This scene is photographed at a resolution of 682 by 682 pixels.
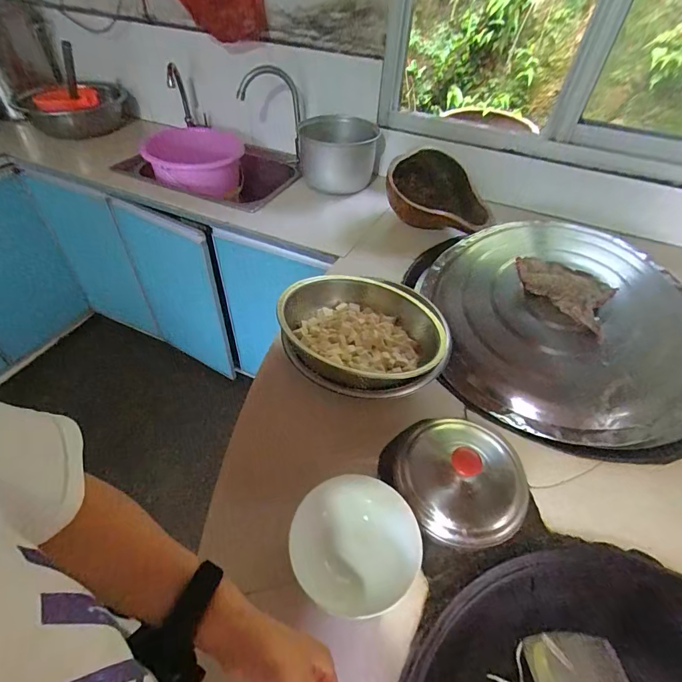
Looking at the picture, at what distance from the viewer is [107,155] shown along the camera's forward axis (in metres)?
1.244

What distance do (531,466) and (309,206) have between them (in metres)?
0.894

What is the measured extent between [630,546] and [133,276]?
1609mm

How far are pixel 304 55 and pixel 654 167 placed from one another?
1.010m

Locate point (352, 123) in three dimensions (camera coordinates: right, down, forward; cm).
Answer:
(3.4, -66.8, 118.3)

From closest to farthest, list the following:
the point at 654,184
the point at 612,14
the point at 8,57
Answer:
1. the point at 612,14
2. the point at 654,184
3. the point at 8,57

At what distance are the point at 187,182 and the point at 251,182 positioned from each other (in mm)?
211

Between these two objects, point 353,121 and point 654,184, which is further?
point 353,121

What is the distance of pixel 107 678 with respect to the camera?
7.36 inches

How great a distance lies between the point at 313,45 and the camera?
112.0 cm

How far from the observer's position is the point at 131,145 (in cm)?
120.4

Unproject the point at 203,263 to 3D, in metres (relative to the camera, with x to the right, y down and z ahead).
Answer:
(-0.457, -0.258, 1.279)

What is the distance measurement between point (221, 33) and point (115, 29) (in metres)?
0.388

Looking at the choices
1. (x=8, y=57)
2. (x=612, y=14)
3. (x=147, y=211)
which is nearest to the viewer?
(x=612, y=14)

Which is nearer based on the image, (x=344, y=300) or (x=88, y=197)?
(x=344, y=300)

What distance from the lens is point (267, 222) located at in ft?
3.539

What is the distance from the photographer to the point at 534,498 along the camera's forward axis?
546 millimetres

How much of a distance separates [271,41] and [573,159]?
0.958 metres

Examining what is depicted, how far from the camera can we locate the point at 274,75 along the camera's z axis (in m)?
1.123

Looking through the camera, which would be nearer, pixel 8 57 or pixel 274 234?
pixel 274 234

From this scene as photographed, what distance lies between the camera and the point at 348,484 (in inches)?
19.23

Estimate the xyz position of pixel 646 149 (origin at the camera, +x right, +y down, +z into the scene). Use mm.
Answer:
(746, -466, 940)

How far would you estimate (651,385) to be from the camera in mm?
623
